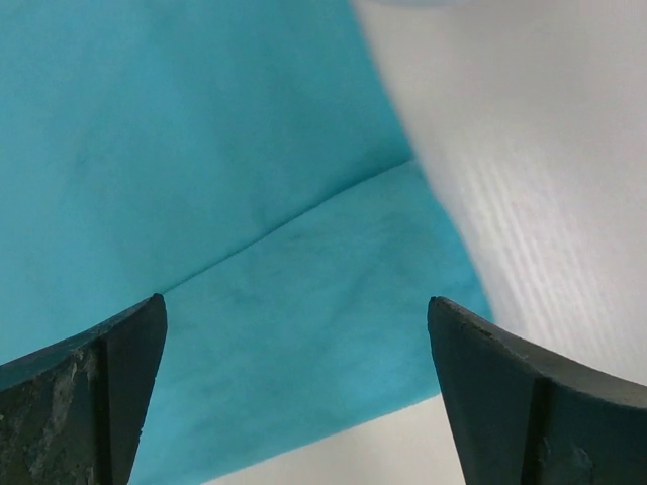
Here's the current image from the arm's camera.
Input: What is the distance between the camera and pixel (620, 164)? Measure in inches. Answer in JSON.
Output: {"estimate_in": 8}
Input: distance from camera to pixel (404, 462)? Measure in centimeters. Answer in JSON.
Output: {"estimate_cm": 24}
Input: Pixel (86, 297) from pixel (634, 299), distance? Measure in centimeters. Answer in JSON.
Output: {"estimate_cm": 29}
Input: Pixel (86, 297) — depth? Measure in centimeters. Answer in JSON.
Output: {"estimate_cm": 25}
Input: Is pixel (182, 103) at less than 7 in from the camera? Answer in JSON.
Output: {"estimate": false}
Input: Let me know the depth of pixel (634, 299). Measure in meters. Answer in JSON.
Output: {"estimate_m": 0.20}
